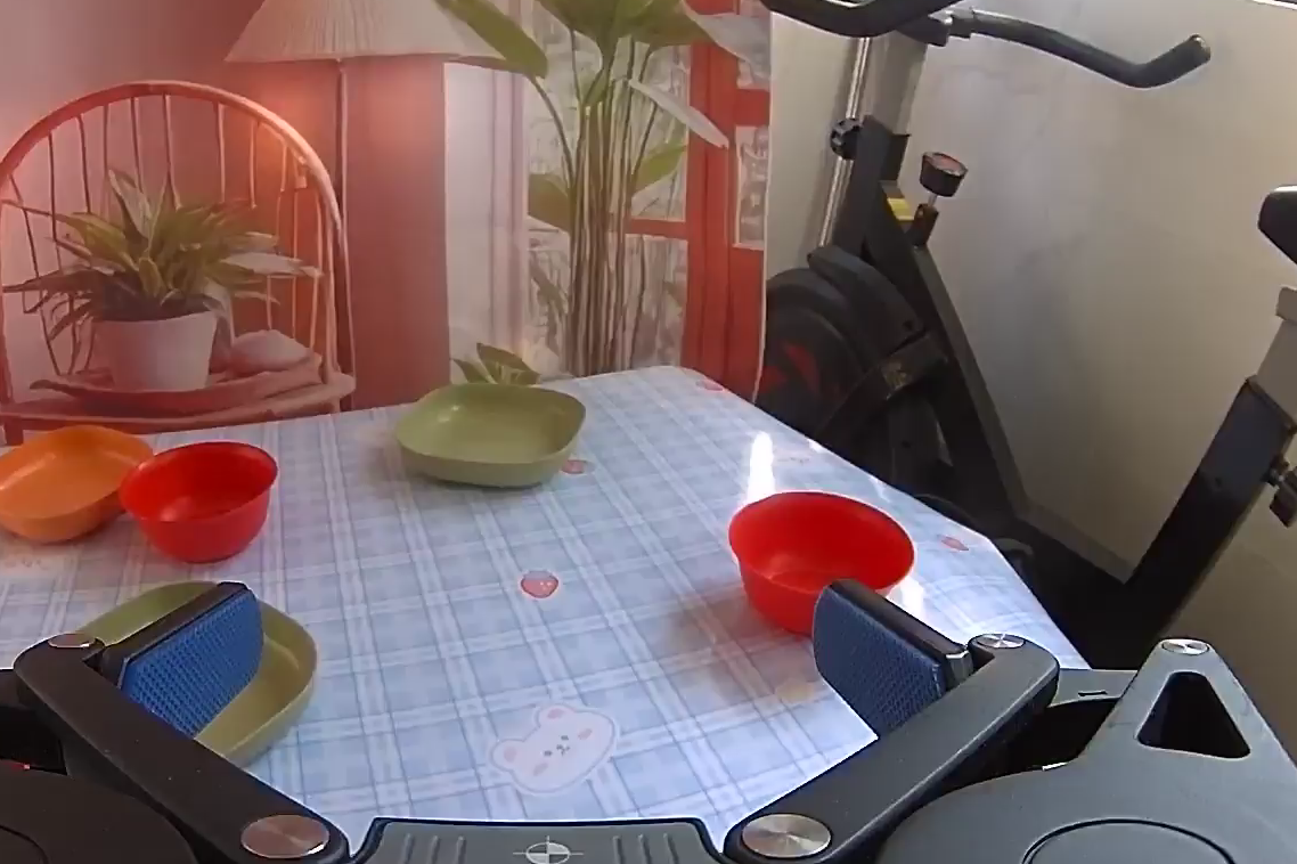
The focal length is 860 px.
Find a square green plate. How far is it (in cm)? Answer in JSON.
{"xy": [465, 432], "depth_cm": 74.2}
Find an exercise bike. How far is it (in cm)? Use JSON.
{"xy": [871, 369], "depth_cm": 97.5}
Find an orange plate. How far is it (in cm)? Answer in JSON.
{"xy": [54, 488], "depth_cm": 63.4}
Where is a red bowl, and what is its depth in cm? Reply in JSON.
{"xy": [794, 545], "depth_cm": 54.0}
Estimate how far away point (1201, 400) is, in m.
0.81
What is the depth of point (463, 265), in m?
0.96
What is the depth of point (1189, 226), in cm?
80.4
